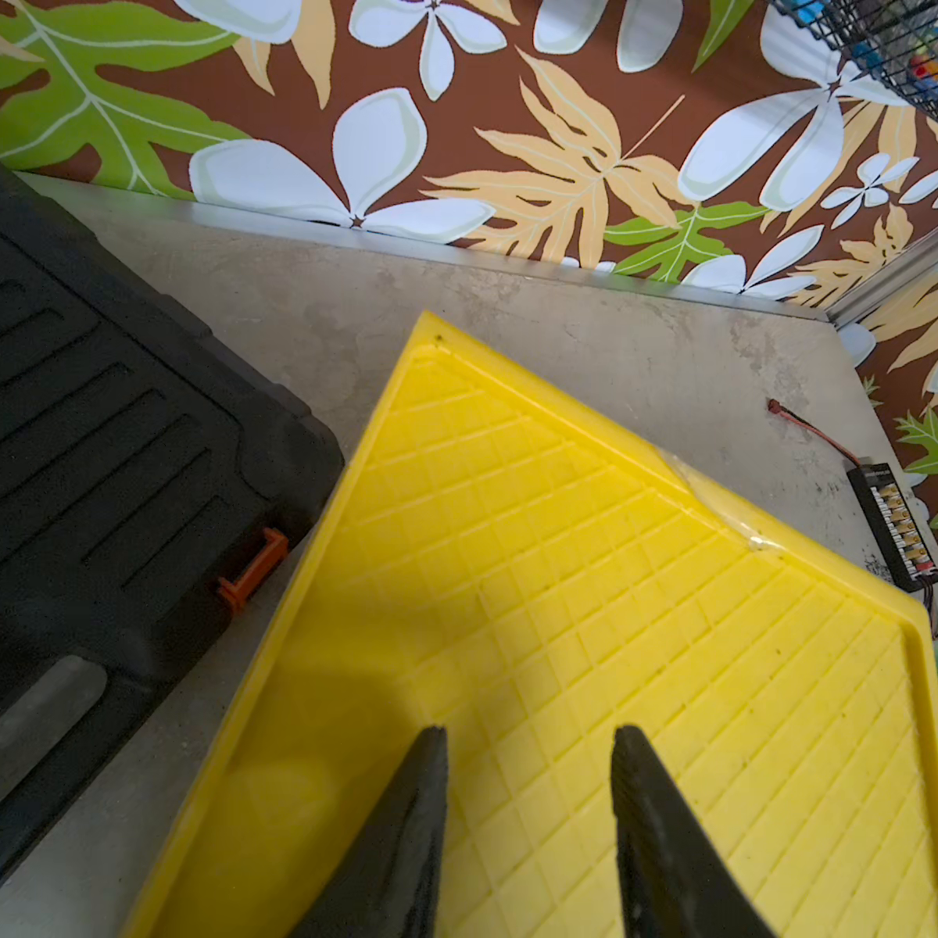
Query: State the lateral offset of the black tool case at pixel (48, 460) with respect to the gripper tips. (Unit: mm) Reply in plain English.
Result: 189 mm to the left, more or less.
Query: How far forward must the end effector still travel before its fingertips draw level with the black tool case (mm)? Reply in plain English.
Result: 118 mm.
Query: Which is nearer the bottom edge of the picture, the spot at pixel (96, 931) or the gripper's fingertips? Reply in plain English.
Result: The spot at pixel (96, 931) is nearer the bottom of the picture than the gripper's fingertips.
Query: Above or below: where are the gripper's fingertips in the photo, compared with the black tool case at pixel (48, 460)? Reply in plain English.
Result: The gripper's fingertips appear below the black tool case at pixel (48, 460) in the photo.
